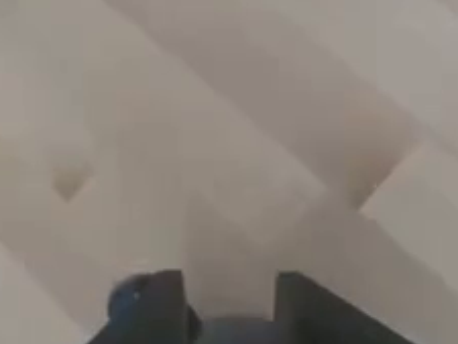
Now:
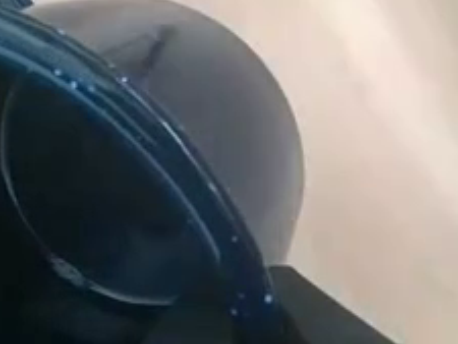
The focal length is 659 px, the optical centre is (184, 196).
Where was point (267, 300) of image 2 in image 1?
on the gripper
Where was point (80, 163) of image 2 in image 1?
out of view
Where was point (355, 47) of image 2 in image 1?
out of view
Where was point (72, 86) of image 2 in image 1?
moved
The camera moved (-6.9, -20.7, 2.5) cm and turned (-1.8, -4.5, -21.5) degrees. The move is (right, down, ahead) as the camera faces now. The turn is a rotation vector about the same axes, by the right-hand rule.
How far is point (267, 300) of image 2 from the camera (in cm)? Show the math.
Match in image 1: it moves with the camera, so can't triangulate
Depth ≈ 8.9 cm
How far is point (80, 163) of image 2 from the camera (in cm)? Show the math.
Match in image 1: out of view, so can't triangulate
Depth ≈ 16.1 cm
